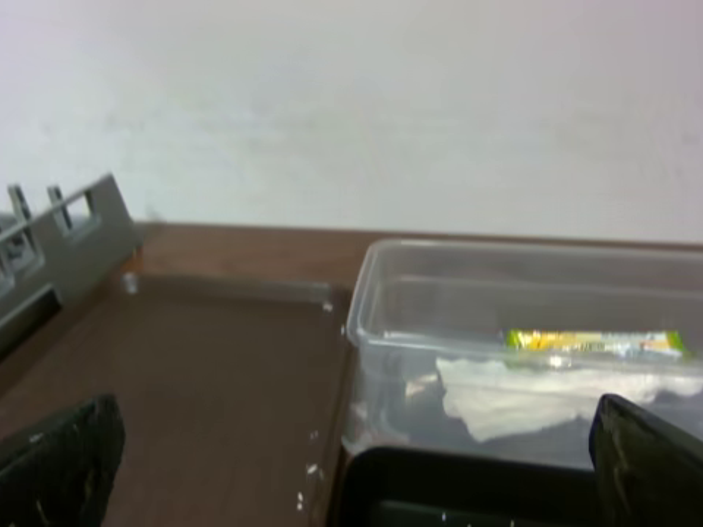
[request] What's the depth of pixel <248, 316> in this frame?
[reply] about 18.7 in
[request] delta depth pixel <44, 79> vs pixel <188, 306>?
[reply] about 4.4 in
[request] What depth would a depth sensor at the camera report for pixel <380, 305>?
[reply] about 15.7 in
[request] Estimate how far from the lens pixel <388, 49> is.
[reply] about 20.7 in
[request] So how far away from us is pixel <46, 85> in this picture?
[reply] about 23.9 in
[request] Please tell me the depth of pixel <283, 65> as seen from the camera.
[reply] about 21.7 in
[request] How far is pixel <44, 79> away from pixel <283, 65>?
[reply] about 12.6 in
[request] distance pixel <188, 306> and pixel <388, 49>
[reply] about 14.0 in
